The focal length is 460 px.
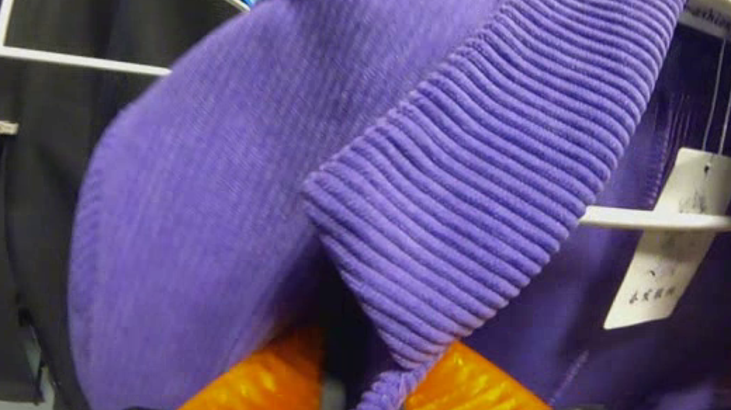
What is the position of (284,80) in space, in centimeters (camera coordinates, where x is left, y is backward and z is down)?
(2.2, -11.5, -3.8)

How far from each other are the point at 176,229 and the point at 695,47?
18.2 centimetres

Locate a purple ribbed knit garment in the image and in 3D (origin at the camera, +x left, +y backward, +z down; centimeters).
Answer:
[252, 176], at (3.1, -12.1, -0.8)

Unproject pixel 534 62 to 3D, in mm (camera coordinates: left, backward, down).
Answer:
(-39, -92, -35)

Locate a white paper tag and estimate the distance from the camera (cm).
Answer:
(674, 239), 13.9 cm

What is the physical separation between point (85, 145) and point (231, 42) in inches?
31.37

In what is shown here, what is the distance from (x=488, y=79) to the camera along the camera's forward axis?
0.094 m

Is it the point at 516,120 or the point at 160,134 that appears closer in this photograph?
the point at 516,120

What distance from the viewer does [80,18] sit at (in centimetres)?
70.4

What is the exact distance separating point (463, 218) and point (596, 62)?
0.050 meters

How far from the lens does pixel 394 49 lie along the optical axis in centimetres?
10.5

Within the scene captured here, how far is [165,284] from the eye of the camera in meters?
0.127

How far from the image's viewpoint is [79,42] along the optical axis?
716 millimetres

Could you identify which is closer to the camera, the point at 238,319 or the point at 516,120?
the point at 516,120

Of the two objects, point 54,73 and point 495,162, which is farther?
point 54,73

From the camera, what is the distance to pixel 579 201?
92mm

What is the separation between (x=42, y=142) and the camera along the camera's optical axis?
2.337 feet

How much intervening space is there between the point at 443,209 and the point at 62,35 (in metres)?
0.946

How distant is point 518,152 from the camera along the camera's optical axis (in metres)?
0.092

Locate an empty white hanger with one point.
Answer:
(69, 0)
